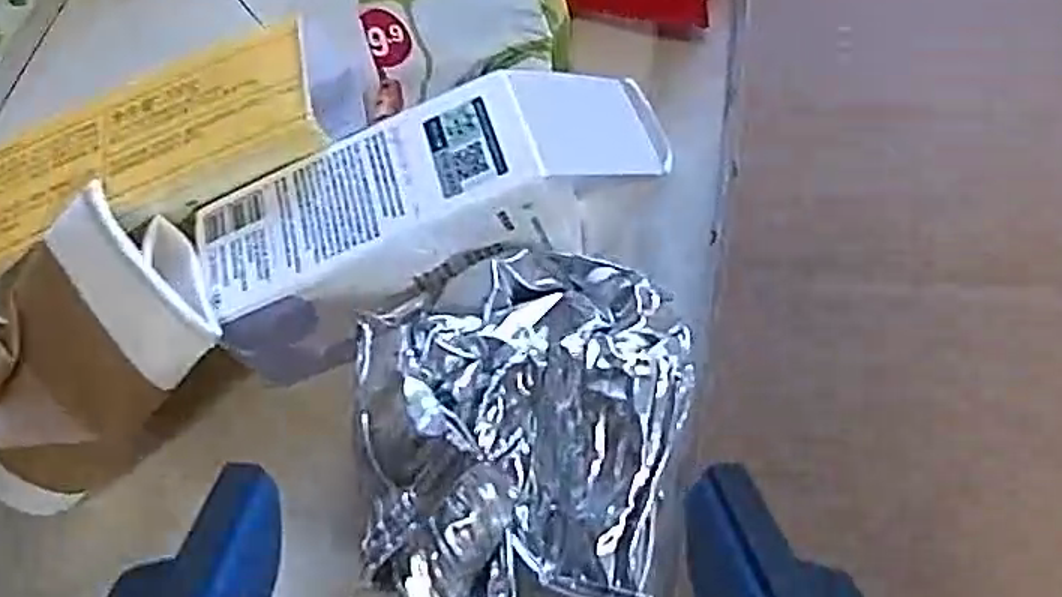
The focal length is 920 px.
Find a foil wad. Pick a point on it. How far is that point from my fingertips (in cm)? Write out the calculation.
Where the fingertips would meet: at (488, 497), depth ≈ 12.9 cm
Foil wad: at (524, 399), depth ≈ 16.8 cm
Forward = object depth - fingertip depth = 16.8 - 12.9 = 3.9 cm
Right of the fingertips ≈ 0.7 cm
Down from the fingertips ≈ -0.8 cm
Distance = √(forward² + right² + down²) = √(3.9² + 0.7² + (-0.8)²) = 4.0 cm
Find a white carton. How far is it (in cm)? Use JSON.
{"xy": [491, 162], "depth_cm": 19.6}
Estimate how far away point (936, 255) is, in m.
0.177
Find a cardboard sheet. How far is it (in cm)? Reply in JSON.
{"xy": [1049, 359], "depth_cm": 15.8}
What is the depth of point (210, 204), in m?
0.220
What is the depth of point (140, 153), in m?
0.216
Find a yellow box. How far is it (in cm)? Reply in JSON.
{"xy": [198, 128], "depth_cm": 21.4}
